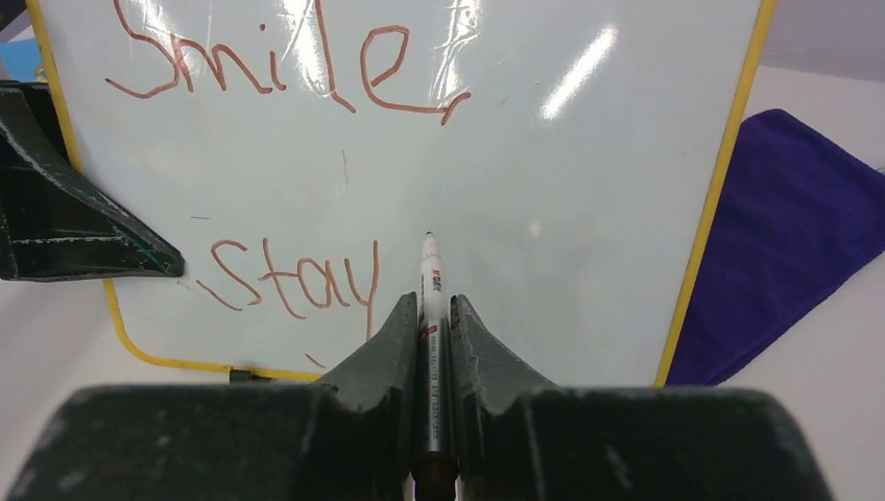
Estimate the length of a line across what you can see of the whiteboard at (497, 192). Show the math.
Physical size ≈ 33.5 cm
Endpoints: (105, 192), (717, 192)
Size in pixels = 717 − 105 = 612 px
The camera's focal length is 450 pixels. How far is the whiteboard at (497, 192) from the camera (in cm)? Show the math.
Depth = focal length × physical size ÷ size in pixels = 450 × 33.5 ÷ 612 = 24.6 cm
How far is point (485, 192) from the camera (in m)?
0.239
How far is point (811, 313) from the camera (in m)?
0.326
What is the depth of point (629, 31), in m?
0.205
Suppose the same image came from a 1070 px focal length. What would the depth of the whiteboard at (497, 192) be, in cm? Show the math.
Depth = focal length × physical size ÷ size in pixels = 1070 × 33.5 ÷ 612 = 58.6 cm
